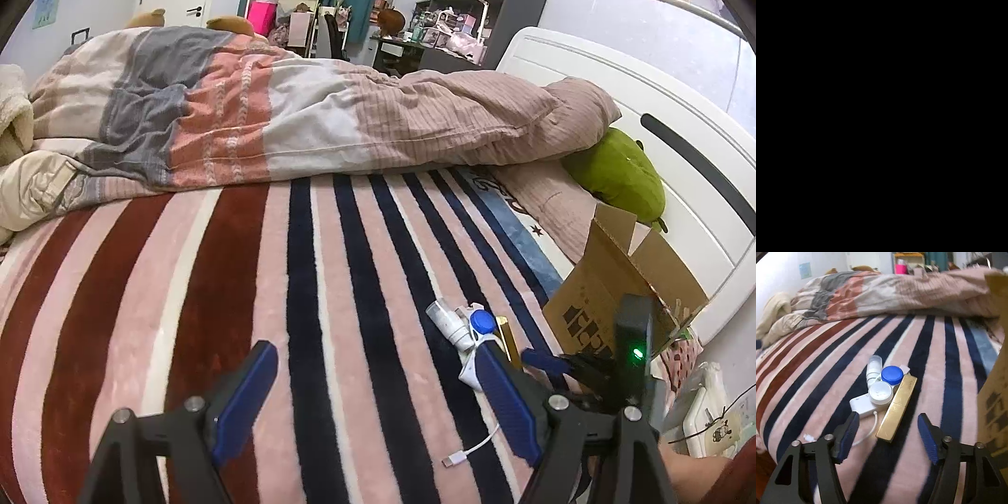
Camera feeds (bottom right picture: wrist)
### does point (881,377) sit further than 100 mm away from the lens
yep

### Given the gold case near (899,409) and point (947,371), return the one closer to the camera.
the gold case near (899,409)

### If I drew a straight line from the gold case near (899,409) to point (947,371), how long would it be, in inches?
4.6 in

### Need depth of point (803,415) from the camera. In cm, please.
15.3 cm

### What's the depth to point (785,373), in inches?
9.2 in

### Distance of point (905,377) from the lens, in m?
0.151 m

